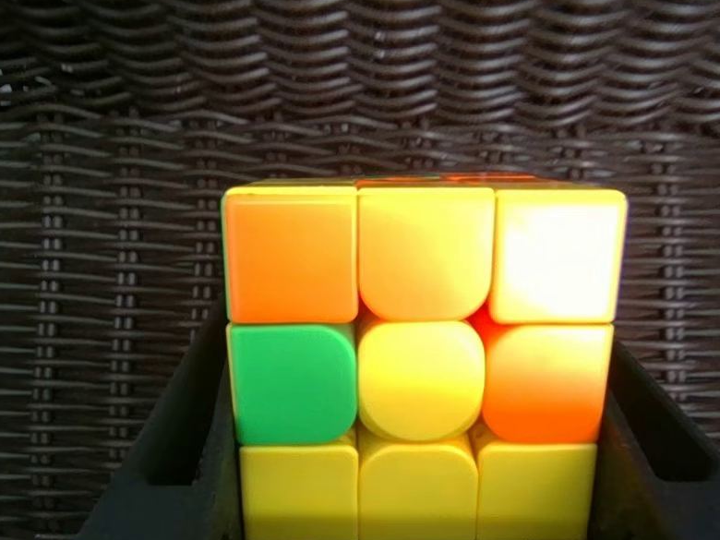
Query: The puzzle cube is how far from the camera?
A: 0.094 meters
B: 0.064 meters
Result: A
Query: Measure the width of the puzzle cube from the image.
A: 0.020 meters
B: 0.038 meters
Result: A
